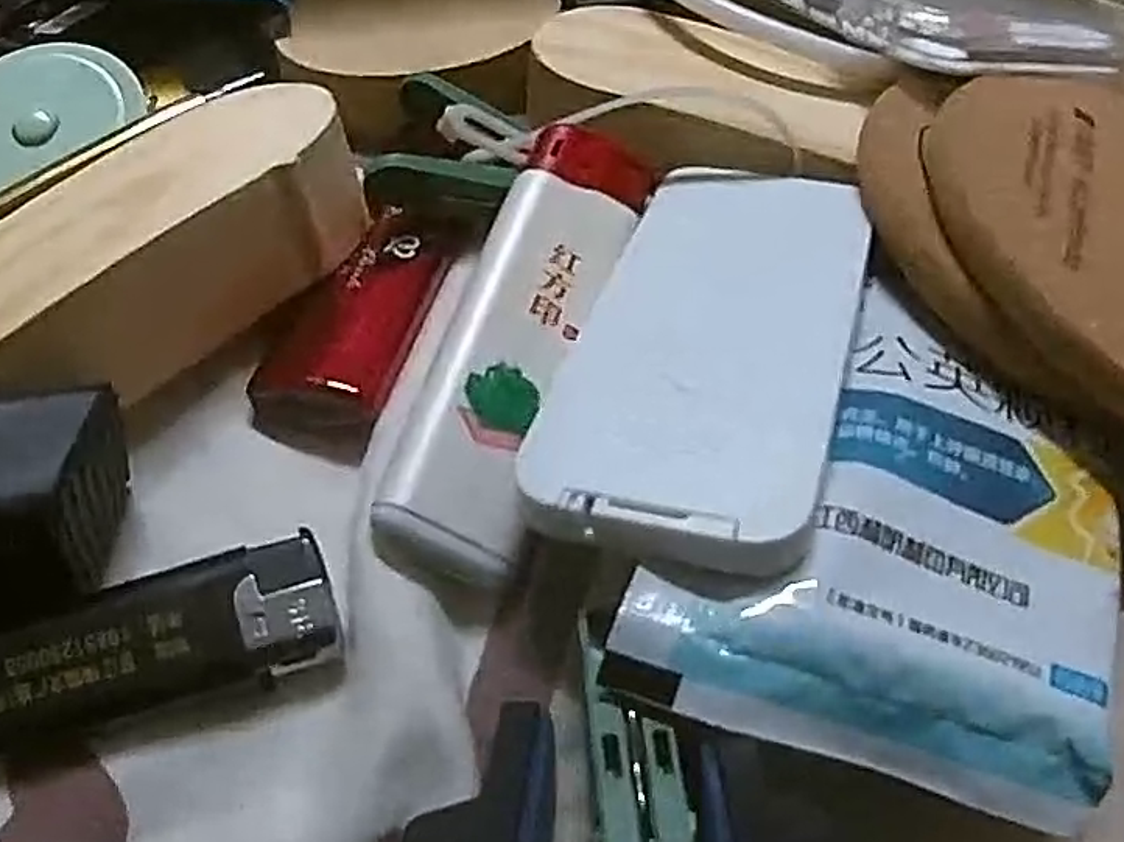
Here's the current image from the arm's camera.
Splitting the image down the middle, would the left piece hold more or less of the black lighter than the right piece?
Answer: more
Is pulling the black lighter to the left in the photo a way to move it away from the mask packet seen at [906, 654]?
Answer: yes
